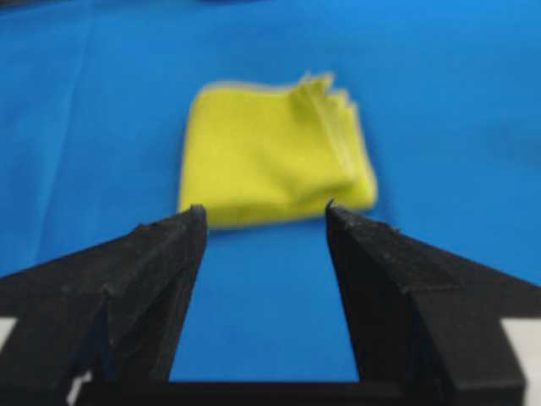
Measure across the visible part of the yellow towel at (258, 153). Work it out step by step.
Physical span ≈ 15.2 cm
Opposite edges: (182, 159), (364, 145)
Span in pixels = √((364 - 182)² + (159 - 145)²) = 183 px
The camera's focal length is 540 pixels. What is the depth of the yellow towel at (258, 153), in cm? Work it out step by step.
Depth = focal length · physical span / span in pixels = 540 · 15.2 / 183 = 44.9 cm
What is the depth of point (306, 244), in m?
0.401
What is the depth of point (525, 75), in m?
0.488
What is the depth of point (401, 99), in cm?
48.7
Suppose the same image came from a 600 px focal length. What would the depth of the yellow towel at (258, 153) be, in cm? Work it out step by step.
Depth = focal length · physical span / span in pixels = 600 · 15.2 / 183 = 49.8 cm
